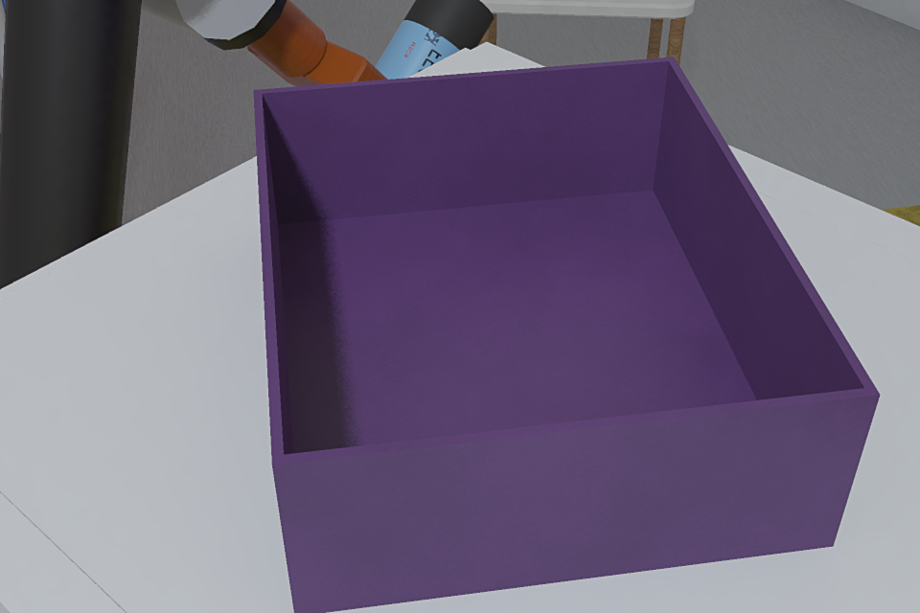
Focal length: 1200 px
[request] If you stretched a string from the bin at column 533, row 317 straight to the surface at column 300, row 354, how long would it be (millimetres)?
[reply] 69
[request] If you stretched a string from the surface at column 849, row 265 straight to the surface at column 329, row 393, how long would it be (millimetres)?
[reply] 169
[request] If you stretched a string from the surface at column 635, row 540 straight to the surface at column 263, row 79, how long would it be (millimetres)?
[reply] 2847
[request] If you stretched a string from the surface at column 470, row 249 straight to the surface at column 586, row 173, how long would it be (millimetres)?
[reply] 49
